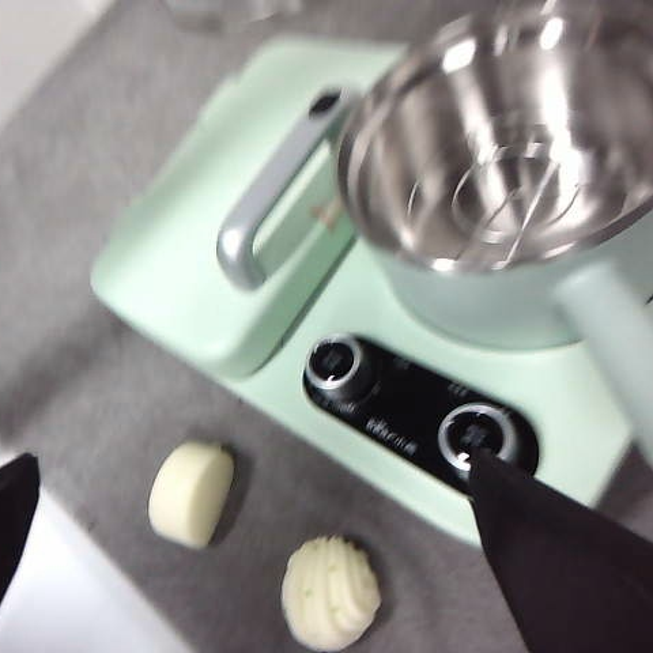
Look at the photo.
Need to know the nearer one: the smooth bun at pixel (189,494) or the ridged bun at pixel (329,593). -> The ridged bun
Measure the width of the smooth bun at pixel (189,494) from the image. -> 4.9cm
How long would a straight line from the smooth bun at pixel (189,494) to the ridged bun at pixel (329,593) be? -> 10.4cm
